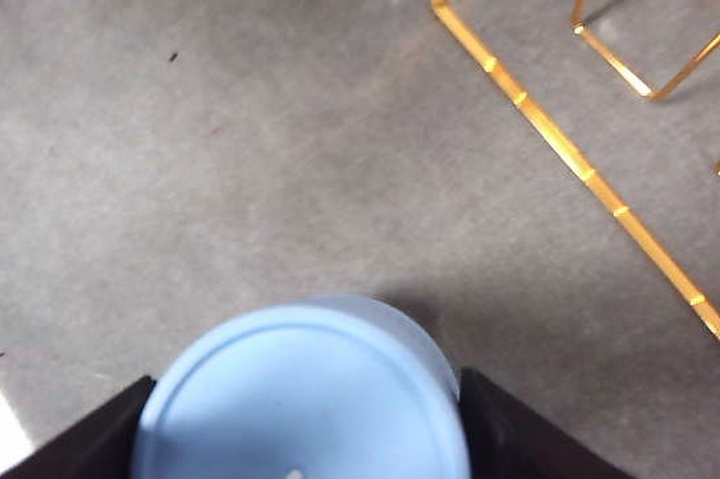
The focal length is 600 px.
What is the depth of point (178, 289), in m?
0.26
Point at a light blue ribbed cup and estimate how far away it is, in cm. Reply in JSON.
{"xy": [302, 445], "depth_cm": 10.1}
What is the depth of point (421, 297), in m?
0.24
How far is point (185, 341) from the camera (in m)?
0.26
